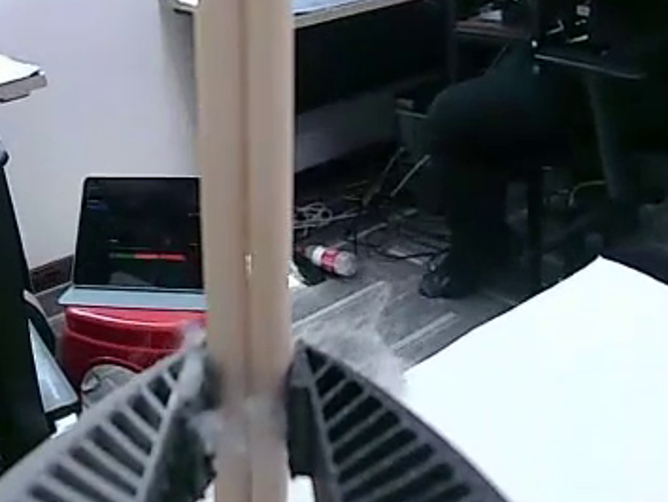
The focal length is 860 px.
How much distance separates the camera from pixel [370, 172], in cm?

251.0 cm.

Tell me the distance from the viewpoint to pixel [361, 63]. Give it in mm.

2355 mm.

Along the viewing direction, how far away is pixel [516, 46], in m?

1.763 m.

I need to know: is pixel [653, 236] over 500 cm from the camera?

No.

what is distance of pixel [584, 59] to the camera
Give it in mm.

1510 mm.

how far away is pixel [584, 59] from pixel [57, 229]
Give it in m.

1.282 m.

